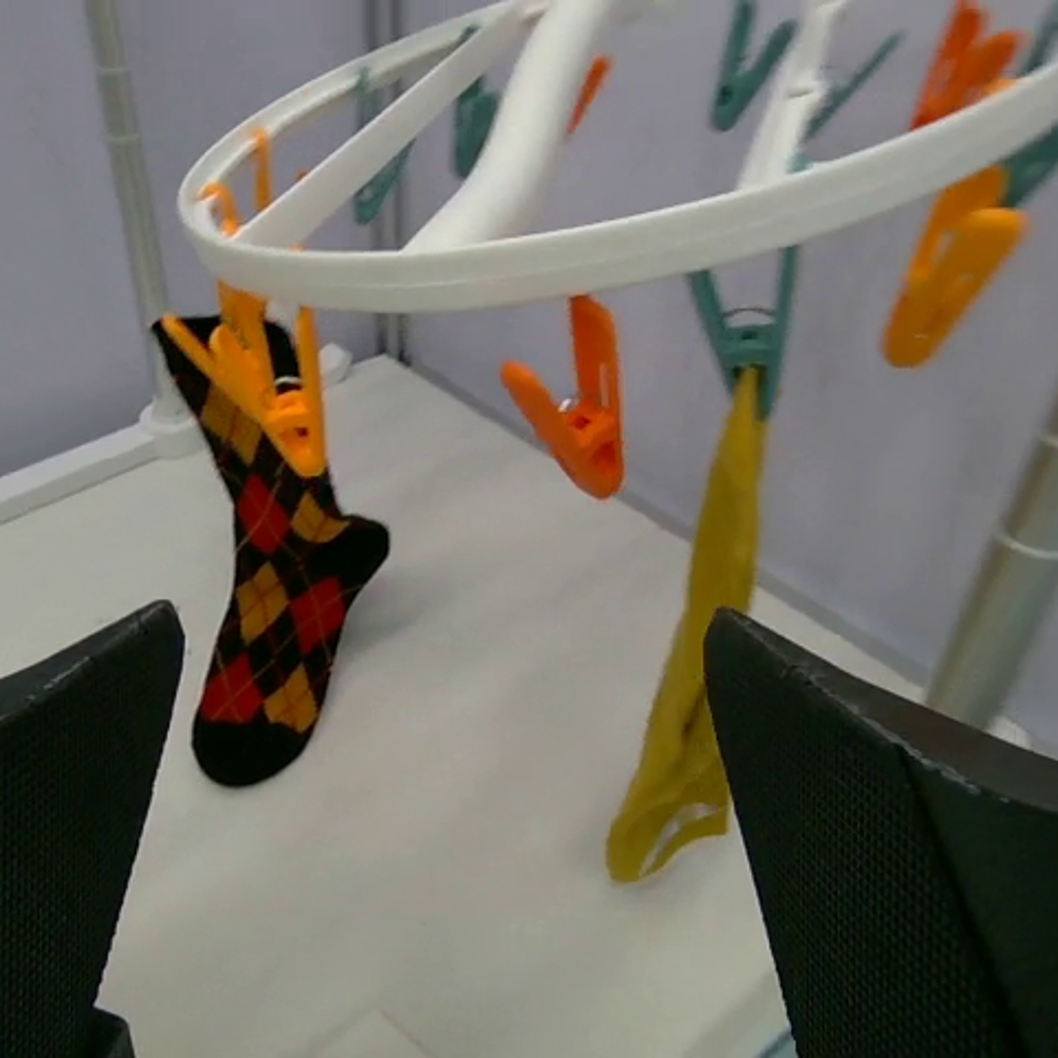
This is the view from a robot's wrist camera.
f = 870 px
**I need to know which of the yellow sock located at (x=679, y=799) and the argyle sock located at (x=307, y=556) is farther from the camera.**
argyle sock

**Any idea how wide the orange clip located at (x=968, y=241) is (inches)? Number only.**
0.8

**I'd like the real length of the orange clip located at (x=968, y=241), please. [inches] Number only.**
2.3

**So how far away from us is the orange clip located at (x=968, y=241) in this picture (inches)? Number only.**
8.6

